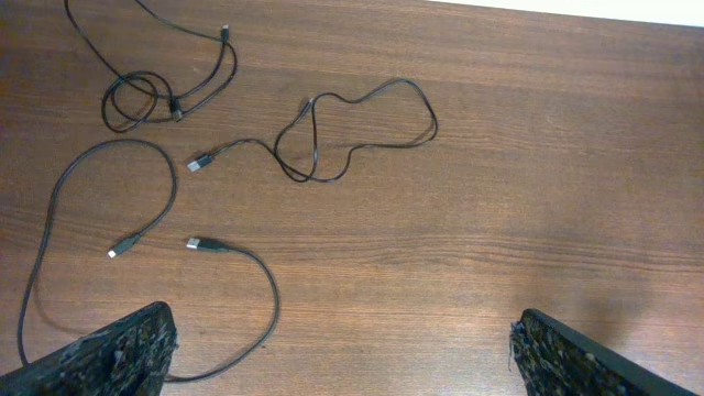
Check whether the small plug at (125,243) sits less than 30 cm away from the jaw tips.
no
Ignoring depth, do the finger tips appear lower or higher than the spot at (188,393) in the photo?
higher
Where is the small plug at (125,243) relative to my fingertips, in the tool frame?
27.8 cm left, 16.8 cm down and 29.4 cm forward
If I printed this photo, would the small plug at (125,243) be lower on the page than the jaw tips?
no
